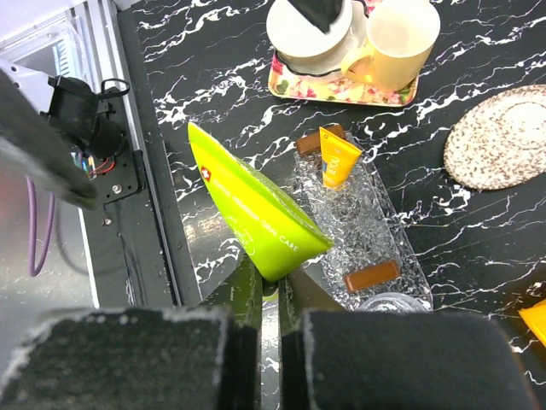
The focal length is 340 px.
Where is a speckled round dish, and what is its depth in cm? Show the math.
Position in the image: (499, 137)
Opposite edges: (494, 96), (494, 189)
Size in pixels = 189 − 96 = 93 px
Real size ≈ 12.4 cm
Depth = focal length × real size ÷ size in pixels = 340 × 12.4 ÷ 93 = 45.3 cm
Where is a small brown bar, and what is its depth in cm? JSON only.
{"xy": [371, 275], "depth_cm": 36.1}
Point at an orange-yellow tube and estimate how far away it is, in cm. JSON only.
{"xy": [339, 158], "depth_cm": 34.0}
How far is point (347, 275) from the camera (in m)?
0.37
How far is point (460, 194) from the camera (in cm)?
43.6
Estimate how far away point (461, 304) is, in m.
0.41
